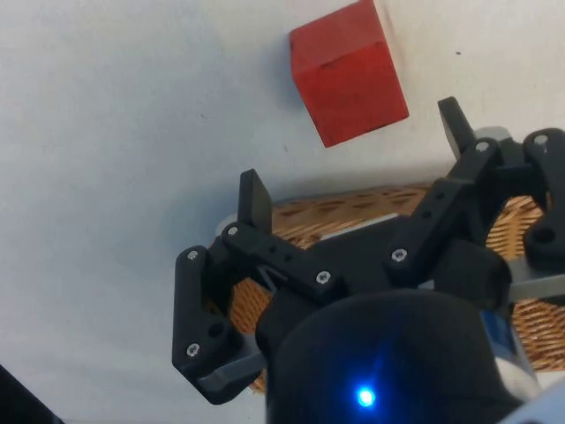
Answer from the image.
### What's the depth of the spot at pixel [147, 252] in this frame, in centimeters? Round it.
approx. 43 centimeters

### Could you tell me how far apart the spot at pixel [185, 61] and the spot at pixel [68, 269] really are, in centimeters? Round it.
approx. 22 centimeters

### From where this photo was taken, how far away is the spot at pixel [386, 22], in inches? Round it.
approx. 12 inches

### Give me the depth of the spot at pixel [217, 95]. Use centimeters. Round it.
approx. 33 centimeters

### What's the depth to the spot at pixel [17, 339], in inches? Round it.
approx. 20 inches

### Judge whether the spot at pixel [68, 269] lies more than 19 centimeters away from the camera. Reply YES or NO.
YES

